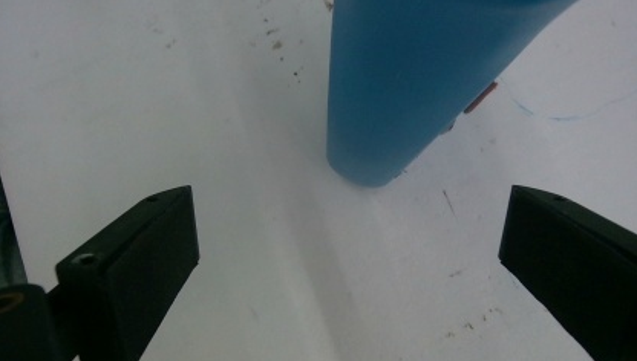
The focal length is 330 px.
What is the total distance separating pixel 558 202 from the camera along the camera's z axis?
0.270 ft

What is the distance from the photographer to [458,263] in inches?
7.25

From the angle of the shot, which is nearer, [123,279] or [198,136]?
[123,279]

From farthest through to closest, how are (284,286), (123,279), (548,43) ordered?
(548,43) > (284,286) > (123,279)

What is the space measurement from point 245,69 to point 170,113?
5.3cm

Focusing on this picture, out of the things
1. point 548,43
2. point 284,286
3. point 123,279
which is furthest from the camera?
point 548,43

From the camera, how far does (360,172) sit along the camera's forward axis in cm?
15.8

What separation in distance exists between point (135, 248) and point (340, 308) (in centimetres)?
13.7

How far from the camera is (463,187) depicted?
19.1cm

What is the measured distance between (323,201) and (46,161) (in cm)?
16.8

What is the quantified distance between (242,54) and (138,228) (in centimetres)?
16.3

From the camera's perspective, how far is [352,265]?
0.185 meters

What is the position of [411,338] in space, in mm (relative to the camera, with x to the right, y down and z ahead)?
(50, 85, 178)

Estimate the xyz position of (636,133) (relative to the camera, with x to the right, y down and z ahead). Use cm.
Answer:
(18.6, -2.7, 19.4)

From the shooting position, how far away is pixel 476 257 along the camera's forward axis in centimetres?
18.4

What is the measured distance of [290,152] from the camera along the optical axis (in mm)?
196

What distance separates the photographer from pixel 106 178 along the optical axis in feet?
0.643

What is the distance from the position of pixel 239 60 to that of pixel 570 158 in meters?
0.206

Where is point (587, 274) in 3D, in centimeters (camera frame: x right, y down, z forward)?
(5.7, 2.0, 7.0)

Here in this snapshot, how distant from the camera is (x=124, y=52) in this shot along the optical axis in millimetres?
208

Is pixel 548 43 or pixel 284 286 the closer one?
pixel 284 286

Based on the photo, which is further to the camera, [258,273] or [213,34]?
[213,34]

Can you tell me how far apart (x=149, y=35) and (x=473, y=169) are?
216 mm
